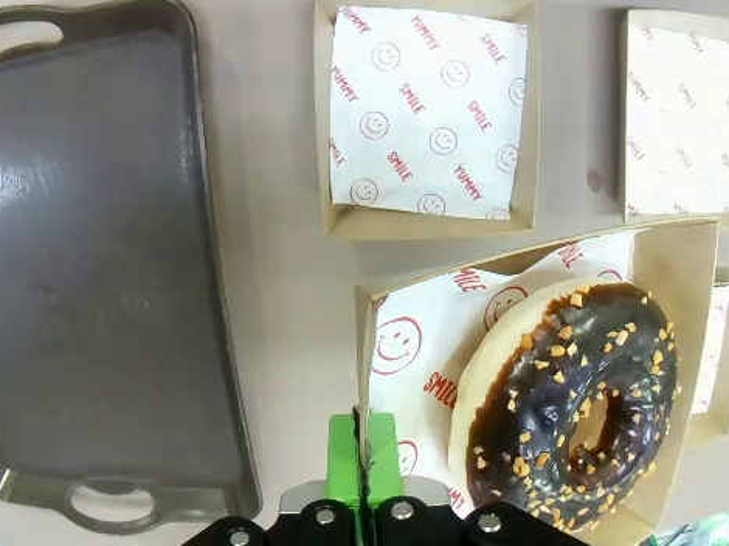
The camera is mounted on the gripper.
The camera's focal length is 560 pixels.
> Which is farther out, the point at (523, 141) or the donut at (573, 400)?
the point at (523, 141)
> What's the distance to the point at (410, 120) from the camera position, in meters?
0.350m
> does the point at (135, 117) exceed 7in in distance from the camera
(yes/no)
yes
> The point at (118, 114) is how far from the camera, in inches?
13.4in
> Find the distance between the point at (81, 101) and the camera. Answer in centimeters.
33.6cm
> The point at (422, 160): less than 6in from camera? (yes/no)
no
